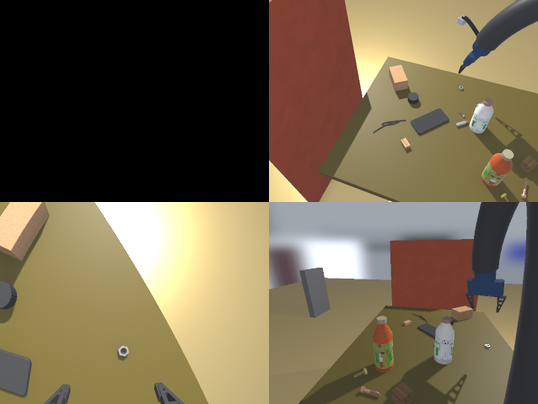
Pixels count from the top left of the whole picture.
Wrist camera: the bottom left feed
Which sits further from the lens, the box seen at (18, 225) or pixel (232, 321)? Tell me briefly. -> Probably pixel (232, 321).
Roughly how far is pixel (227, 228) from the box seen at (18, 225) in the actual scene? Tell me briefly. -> ~1.298 m
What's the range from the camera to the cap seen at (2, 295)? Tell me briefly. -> I'd say 0.273 m.
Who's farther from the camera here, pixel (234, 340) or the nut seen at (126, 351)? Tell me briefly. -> Pixel (234, 340) is more distant.
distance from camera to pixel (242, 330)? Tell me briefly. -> Roughly 1.117 m from the viewpoint.
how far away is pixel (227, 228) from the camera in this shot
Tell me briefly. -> Close to 1.190 m.
